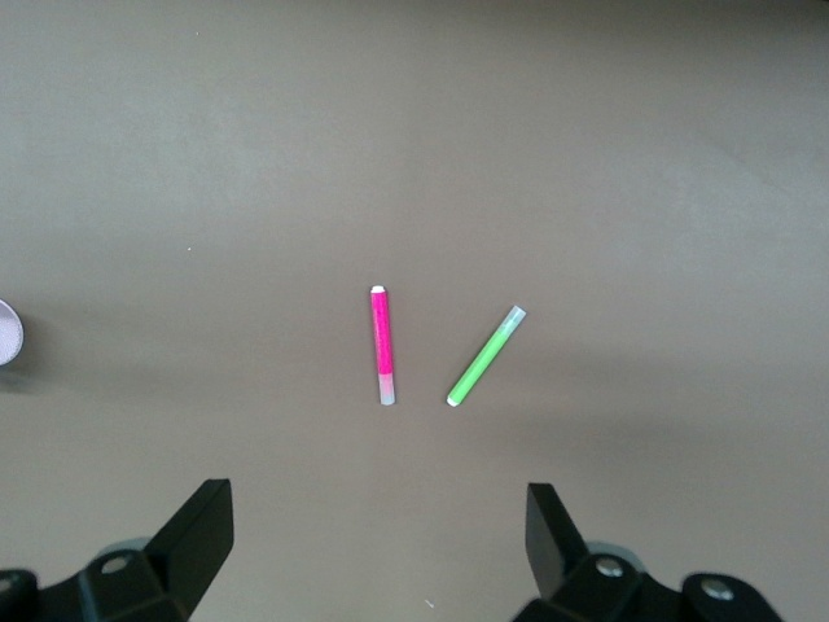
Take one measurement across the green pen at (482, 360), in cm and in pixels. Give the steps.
Actual size ~ 13.3 cm
Endpoints: (450, 404), (521, 309)
Apparent size = sqrt((521 - 450)**2 + (404 - 309)**2) = 119 px
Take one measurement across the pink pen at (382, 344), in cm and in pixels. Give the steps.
Actual size ~ 13.4 cm
Endpoints: (378, 287), (388, 404)
Apparent size = sqrt((388 - 378)**2 + (404 - 287)**2) = 117 px
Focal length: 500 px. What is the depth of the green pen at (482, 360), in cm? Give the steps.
Distance = focal length * actual size / apparent size = 500 * 13.3 / 119 = 55.9 cm
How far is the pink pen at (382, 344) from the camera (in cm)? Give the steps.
Distance = focal length * actual size / apparent size = 500 * 13.4 / 117 = 57.3 cm
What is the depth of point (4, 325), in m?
0.551
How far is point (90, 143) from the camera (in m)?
0.530
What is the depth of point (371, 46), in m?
0.513
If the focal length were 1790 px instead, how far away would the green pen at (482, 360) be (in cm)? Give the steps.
Distance = focal length * actual size / apparent size = 1790 * 13.3 / 119 = 200.1 cm
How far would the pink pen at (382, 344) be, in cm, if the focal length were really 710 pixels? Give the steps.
Distance = focal length * actual size / apparent size = 710 * 13.4 / 117 = 81.3 cm
